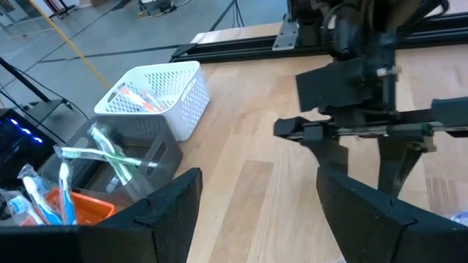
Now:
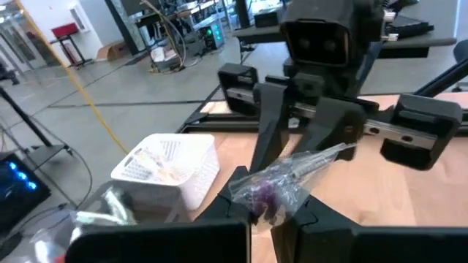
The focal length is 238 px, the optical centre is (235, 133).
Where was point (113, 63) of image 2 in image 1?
[99, 9]
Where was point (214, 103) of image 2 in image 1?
[205, 33]
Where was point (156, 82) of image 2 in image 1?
[146, 26]
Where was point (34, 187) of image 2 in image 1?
[40, 141]
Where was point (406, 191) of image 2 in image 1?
[411, 105]
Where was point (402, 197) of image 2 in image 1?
hidden
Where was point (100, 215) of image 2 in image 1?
[86, 150]
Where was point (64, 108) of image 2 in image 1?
[55, 62]
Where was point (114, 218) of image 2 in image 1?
[101, 152]
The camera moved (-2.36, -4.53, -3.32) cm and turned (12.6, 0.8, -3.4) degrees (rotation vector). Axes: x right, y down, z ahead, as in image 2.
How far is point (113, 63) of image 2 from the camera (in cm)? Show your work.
In image 1: (99, 9)
Lens distortion: small
Without the rotation = (99, 9) rotated by (-12.6, -0.8, 3.4) degrees = (112, 62)
Shift in x = 112 - 113 = -1 px, too small to triangulate
Estimated depth: about 578.0 cm
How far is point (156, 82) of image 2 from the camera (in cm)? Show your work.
In image 1: (146, 26)
Lens distortion: small
Without the rotation = (146, 26) rotated by (-12.6, -0.8, 3.4) degrees = (153, 79)
Shift in x = 153 - 156 = -3 px, too small to triangulate
Estimated depth: about 404.2 cm
